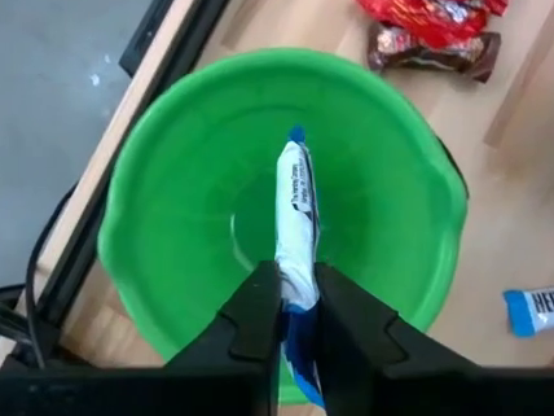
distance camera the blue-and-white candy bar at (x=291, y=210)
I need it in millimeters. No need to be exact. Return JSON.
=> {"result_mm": 108}
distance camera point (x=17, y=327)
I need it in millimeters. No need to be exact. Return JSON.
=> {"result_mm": 301}
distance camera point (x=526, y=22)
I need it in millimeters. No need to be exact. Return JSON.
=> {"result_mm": 331}
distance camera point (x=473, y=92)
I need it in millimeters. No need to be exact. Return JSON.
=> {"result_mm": 330}
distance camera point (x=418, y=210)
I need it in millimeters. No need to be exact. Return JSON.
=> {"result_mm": 214}
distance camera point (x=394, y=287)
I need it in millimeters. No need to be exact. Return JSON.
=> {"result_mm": 227}
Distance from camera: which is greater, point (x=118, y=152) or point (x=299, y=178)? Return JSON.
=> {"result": "point (x=118, y=152)"}
